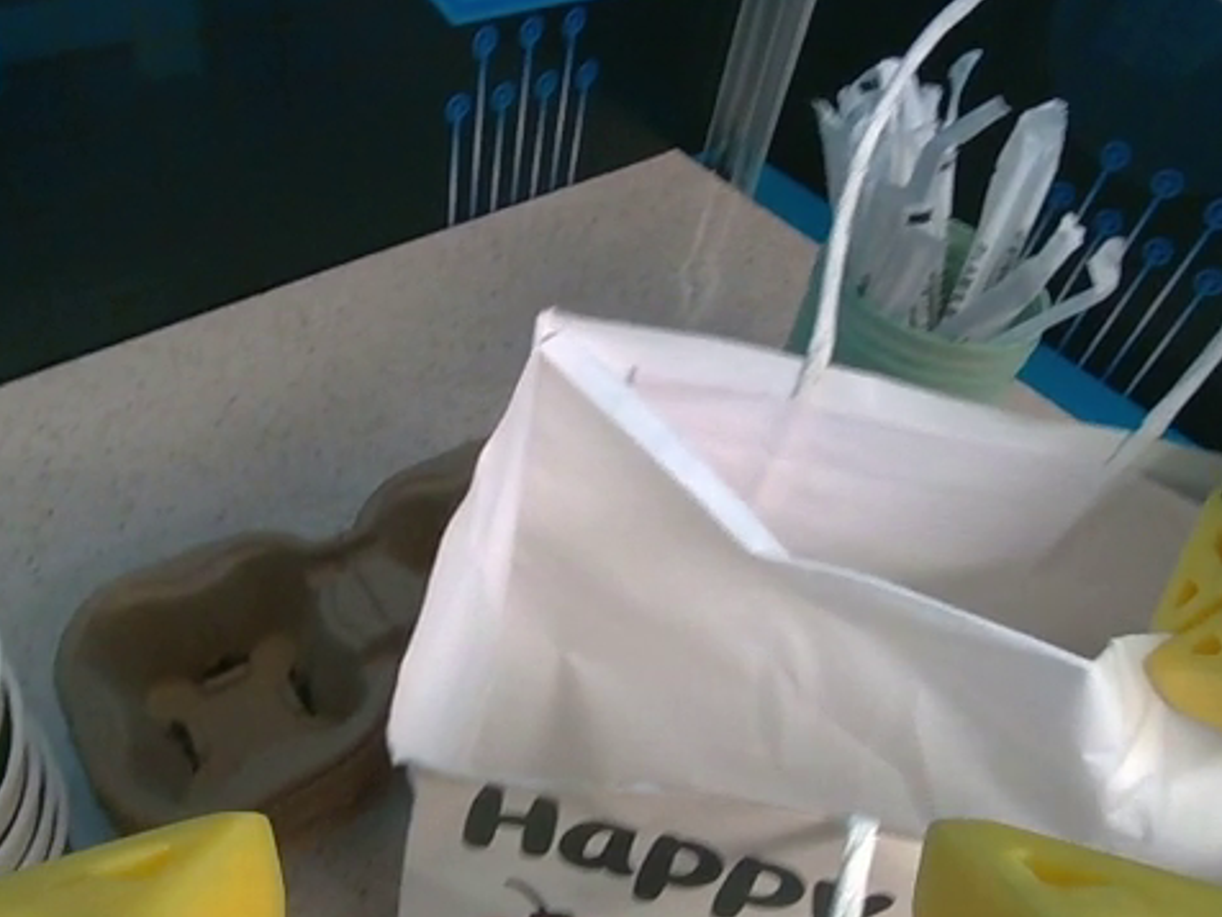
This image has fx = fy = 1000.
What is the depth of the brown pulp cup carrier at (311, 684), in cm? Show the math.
Actual size ≈ 10.5 cm
Edges: (254, 535), (356, 801)
Size in pixels = √((356 − 254)² + (801 − 535)²) = 285 px
Depth = focal length × actual size / size in pixels = 1000 × 10.5 / 285 = 36.8 cm
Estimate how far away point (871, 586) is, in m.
0.190
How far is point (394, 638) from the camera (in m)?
0.355
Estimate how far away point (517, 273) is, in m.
0.667
